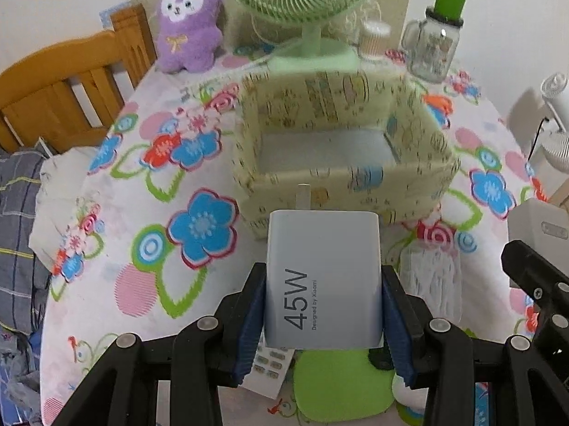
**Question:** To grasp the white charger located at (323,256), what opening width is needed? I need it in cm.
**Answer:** 4.4 cm

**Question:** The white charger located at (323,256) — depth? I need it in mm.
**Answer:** 106 mm

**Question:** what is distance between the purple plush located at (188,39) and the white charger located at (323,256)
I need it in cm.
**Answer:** 49.4 cm

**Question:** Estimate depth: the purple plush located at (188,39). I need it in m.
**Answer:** 0.409 m

